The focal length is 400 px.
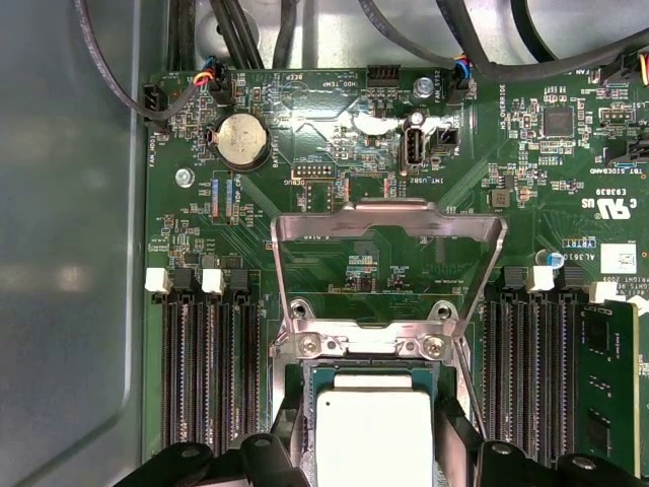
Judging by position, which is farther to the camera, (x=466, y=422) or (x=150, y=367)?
(x=150, y=367)

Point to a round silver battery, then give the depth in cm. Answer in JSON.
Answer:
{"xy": [241, 138], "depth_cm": 15.5}

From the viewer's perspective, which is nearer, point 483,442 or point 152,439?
point 483,442

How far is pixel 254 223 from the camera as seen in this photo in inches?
6.27

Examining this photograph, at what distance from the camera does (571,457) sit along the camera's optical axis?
99mm

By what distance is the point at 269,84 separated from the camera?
0.160m

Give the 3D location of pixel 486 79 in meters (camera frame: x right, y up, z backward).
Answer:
(0.064, 0.067, -0.156)

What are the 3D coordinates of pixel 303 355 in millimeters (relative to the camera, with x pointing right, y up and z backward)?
(-7, -39, -151)

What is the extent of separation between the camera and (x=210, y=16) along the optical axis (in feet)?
0.582

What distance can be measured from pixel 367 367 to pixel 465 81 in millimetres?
110

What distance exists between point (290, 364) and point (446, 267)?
71 mm

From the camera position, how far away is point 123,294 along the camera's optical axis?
0.492 ft

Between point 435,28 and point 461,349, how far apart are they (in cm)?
13.4

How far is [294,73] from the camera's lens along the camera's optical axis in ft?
0.524

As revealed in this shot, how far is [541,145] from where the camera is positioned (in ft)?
0.507

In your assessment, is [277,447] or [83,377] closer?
[277,447]

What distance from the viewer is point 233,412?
15.6 centimetres

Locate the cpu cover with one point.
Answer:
[389,217]

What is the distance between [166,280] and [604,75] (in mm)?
182
